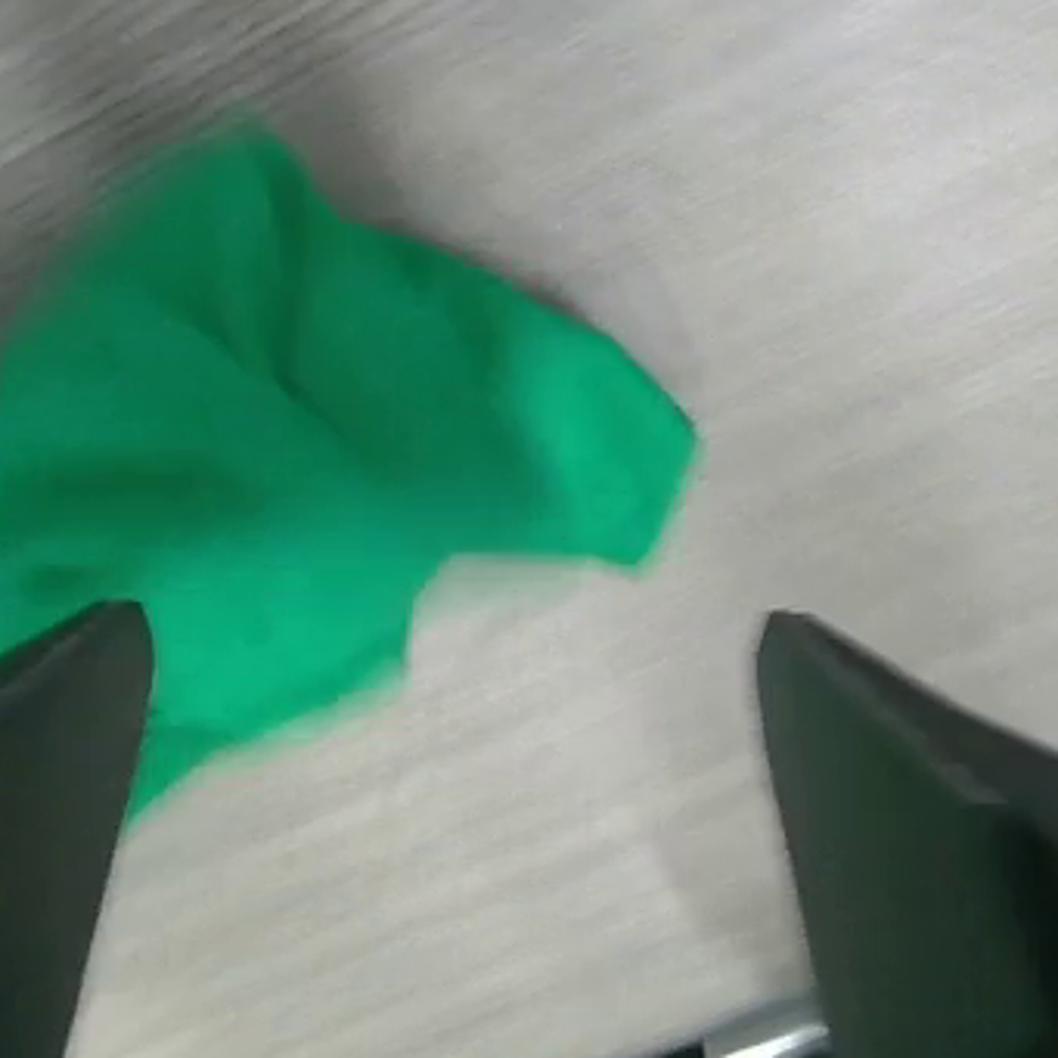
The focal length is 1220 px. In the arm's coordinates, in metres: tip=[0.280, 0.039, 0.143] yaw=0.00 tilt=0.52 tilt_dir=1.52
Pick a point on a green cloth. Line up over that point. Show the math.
Green cloth: at (265, 404)
Where the gripper would land: (439, 399)
Offset right in the image ≈ -0.035 m
Offset up in the image ≈ 0.000 m
Image right, in the arm's axes = (cos(yaw), sin(yaw)) = (cos(0.00), sin(0.00)) = (1.000, 0.000)
Image up, in the arm's axes = (-sin(yaw), cos(yaw)) = (0.000, 1.000)
Move = offset right × image right + offset up × image up = -0.035 × (1.000, 0.000) + 0.000 × (0.000, 1.000) = (-0.035, 0.000) m
New position = tip + move = (0.280, 0.039) + (-0.035, 0.000) = (0.245, 0.039) m
Length of the move = √((-0.035)² + 0.000²) = 0.035 m
Lined up before moving (within 0.02 m)? 0.035 ≥ 0.02, so no
